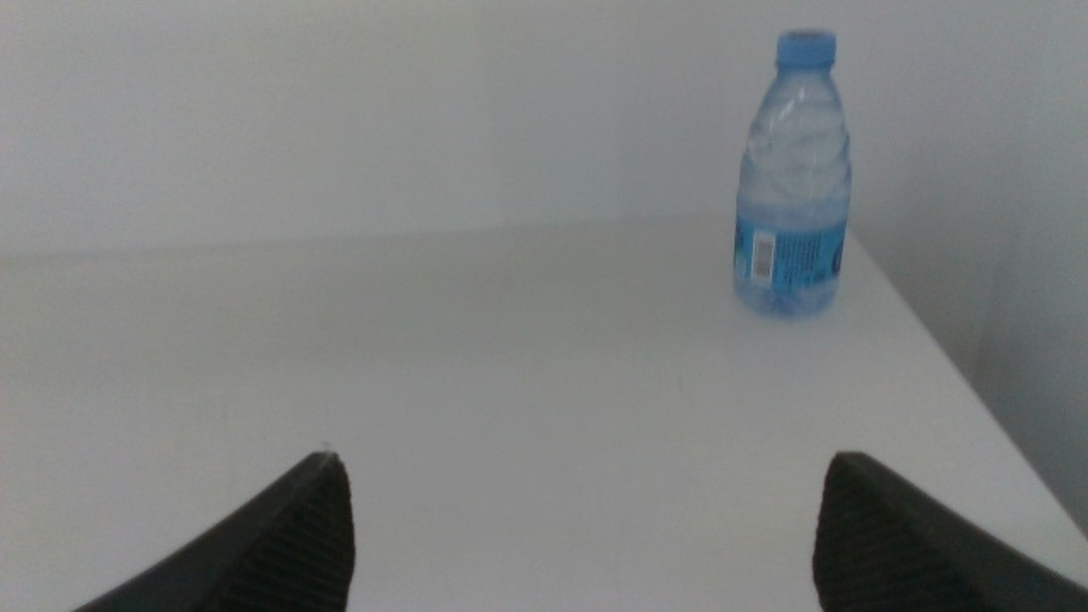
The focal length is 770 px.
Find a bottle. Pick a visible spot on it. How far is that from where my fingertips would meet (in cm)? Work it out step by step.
Where the fingertips would meet: pixel (586, 509), depth ≈ 11.9 cm
Bottle: pixel (794, 167), depth ≈ 43.7 cm
Forward = object depth − fingertip depth = 43.7 − 11.9 = 31.8 cm
Right of the fingertips ≈ 13.5 cm
Down from the fingertips ≈ -10.9 cm
Total distance = √(forward² + right² + down²) = √(31.8² + 13.5² + (-10.9)²) = 36.2 cm
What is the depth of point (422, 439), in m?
0.408
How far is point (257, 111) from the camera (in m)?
0.595
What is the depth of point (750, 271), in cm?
47.6
